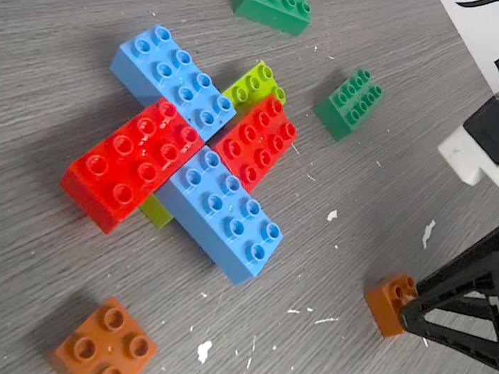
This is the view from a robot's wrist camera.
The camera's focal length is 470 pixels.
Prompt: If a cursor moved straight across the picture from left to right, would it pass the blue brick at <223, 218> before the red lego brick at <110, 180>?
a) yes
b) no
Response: b

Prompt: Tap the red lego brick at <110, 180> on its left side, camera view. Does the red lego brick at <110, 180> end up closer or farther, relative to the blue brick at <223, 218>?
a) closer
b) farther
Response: a

